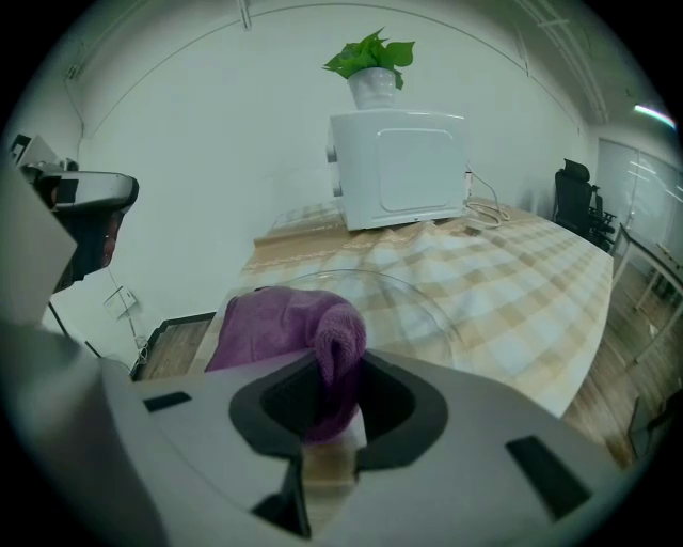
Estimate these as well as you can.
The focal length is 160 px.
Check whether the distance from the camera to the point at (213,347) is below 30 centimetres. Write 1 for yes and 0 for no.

1

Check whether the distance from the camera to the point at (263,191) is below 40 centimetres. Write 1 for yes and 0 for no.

0

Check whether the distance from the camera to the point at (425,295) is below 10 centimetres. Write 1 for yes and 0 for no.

0

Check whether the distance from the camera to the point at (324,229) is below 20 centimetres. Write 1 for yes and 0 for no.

0

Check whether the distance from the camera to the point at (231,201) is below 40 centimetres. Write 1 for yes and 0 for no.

0

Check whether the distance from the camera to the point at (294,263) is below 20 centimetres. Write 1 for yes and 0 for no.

0

